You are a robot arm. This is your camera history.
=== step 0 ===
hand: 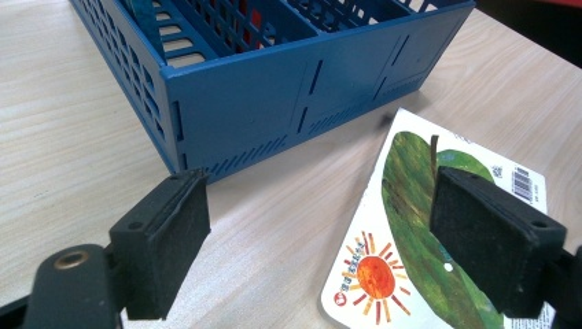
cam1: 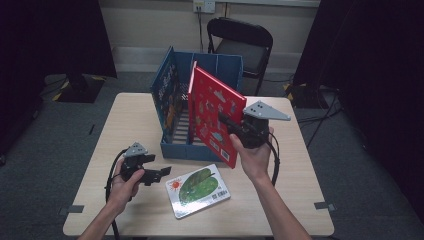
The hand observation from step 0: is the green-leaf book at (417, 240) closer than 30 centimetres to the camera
yes

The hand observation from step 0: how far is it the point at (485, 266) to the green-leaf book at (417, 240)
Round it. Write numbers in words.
twelve centimetres

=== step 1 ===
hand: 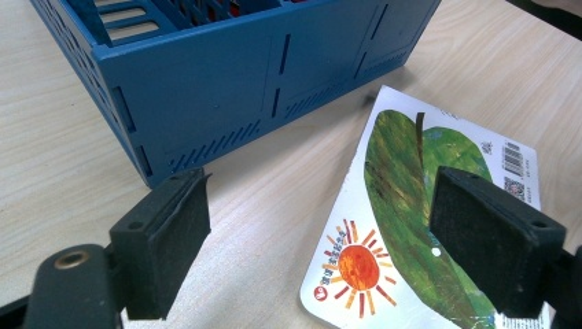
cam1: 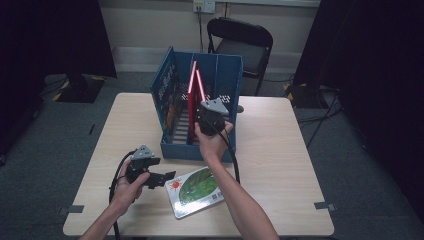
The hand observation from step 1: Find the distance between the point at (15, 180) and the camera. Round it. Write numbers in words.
sixteen centimetres

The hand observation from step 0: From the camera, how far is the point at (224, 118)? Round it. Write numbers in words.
fifteen centimetres

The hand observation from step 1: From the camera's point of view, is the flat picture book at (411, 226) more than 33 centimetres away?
no

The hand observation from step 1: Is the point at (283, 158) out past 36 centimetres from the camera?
no

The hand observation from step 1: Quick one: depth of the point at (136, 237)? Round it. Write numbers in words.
six centimetres

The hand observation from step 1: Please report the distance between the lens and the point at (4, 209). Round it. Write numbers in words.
fifteen centimetres

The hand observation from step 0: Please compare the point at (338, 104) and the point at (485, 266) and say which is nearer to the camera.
the point at (485, 266)

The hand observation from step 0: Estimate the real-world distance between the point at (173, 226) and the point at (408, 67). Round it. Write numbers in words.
twenty-four centimetres

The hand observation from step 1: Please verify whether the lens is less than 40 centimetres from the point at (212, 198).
yes

